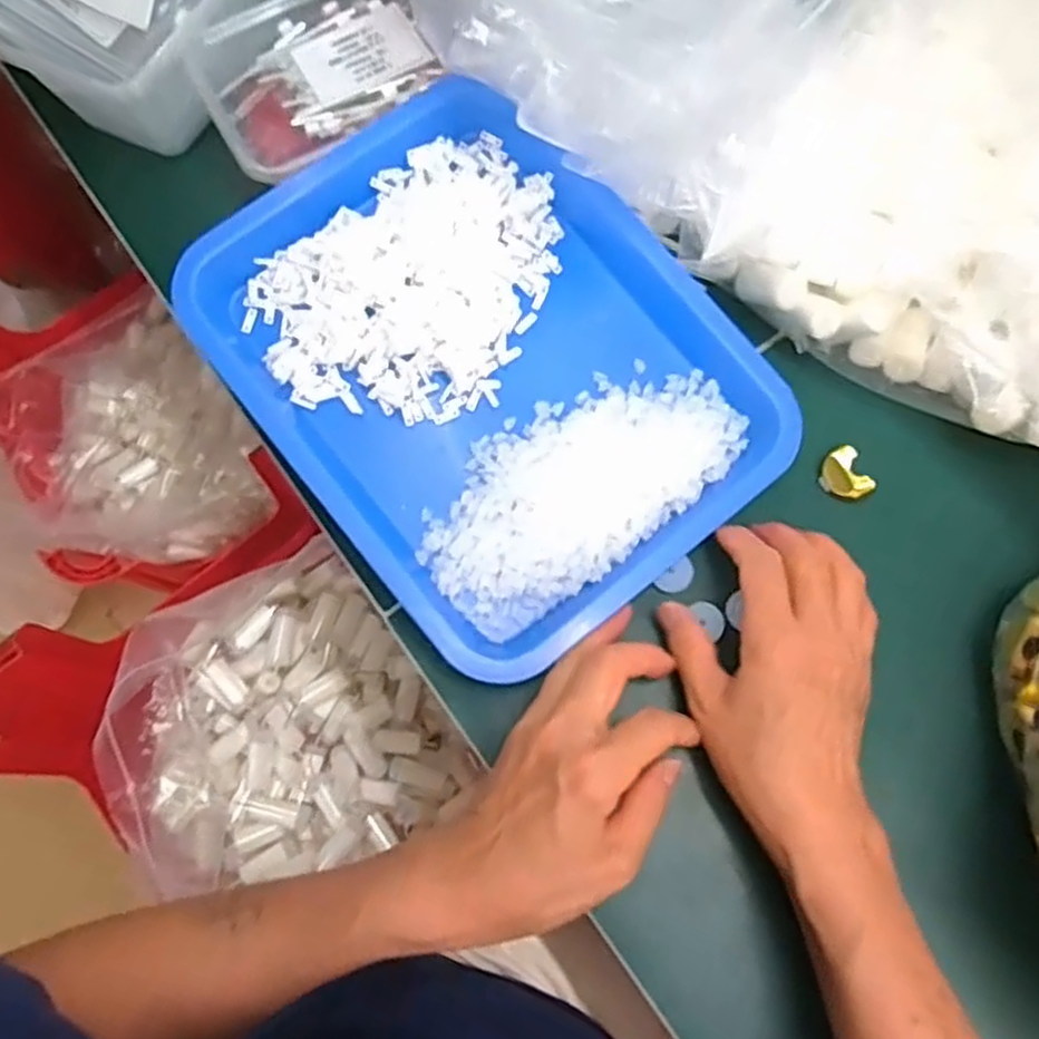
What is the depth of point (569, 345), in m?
0.419
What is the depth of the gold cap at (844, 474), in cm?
42.6
